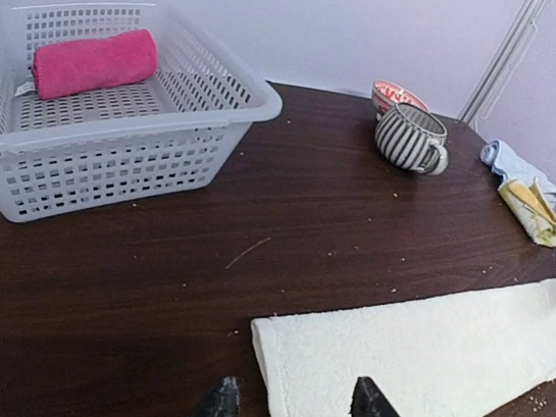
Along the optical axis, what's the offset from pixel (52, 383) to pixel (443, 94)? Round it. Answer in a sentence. Relative to pixel (52, 383), pixel (443, 94) is further back by 62 cm.
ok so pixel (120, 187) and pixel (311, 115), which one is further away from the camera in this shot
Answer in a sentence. Seen from the camera, of pixel (120, 187) and pixel (311, 115) the further one is pixel (311, 115).
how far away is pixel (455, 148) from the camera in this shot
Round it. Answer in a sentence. The image puts pixel (455, 148) at a depth of 63 cm.
